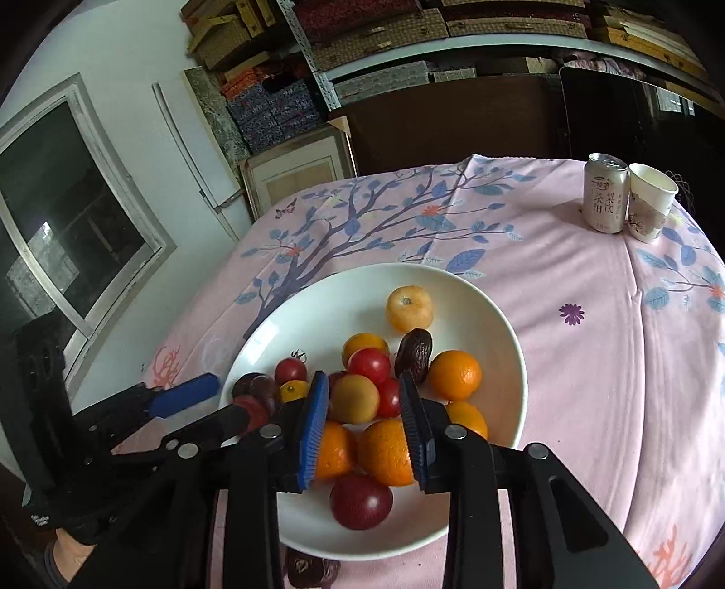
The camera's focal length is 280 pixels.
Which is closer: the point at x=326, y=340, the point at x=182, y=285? point at x=326, y=340
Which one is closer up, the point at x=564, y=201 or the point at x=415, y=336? point at x=415, y=336
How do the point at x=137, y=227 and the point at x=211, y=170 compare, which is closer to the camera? point at x=137, y=227
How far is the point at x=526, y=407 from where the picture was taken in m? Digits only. 0.141
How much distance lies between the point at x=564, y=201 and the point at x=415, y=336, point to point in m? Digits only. 0.324
